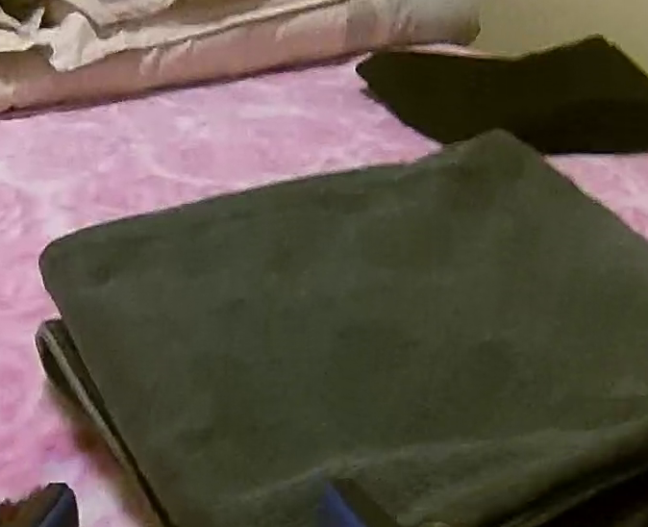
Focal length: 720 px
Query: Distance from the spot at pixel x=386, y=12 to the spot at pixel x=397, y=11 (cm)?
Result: Going straight from the spot at pixel x=397, y=11 to the spot at pixel x=386, y=12 covers 2.0 centimetres.
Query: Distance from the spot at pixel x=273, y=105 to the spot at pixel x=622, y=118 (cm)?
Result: Going straight from the spot at pixel x=622, y=118 to the spot at pixel x=273, y=105 covers 34.9 centimetres.
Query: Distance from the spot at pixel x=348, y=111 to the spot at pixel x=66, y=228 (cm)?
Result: Going straight from the spot at pixel x=66, y=228 to the spot at pixel x=348, y=111 covers 35.4 centimetres.
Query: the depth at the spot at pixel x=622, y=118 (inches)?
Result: The camera sees the spot at pixel x=622, y=118 at a depth of 25.8 inches.
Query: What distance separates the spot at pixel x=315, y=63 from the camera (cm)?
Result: Looking through the camera, the spot at pixel x=315, y=63 is about 87.7 centimetres away.
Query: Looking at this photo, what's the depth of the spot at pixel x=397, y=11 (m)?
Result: From the lens, the spot at pixel x=397, y=11 is about 0.892 metres away.
